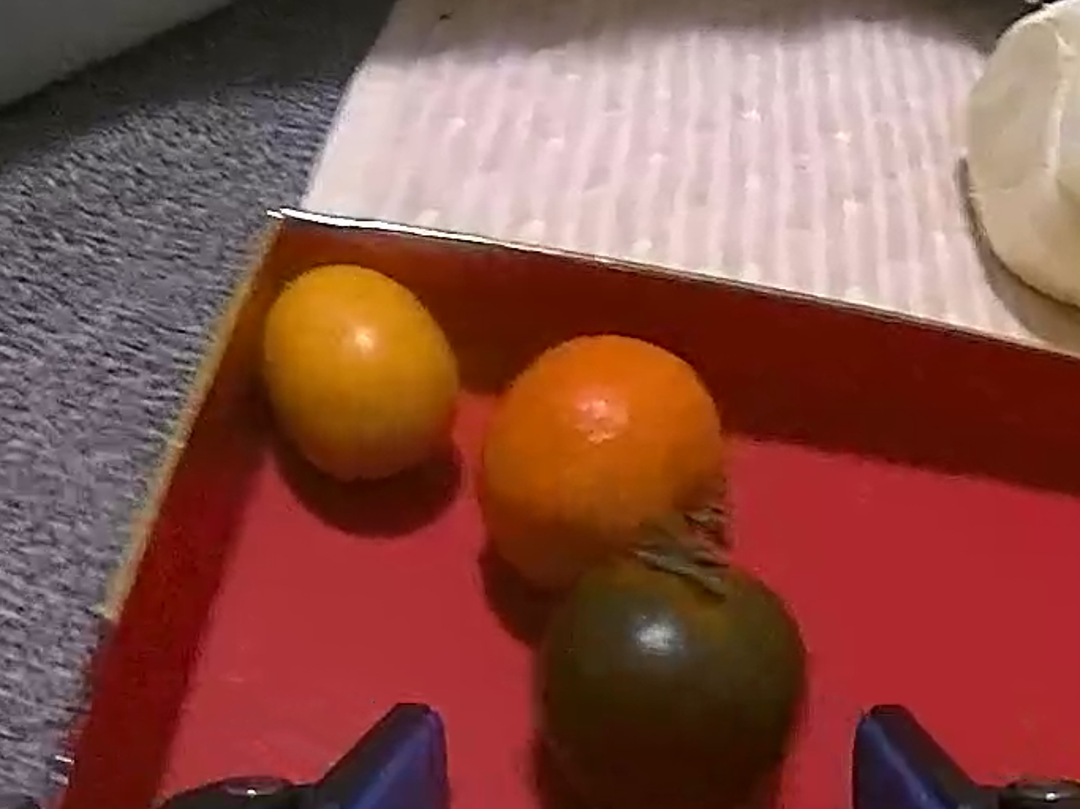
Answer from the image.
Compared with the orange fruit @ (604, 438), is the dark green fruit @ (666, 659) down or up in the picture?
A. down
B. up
A
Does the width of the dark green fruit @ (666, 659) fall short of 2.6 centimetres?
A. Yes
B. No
B
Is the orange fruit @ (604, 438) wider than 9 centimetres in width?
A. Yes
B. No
B
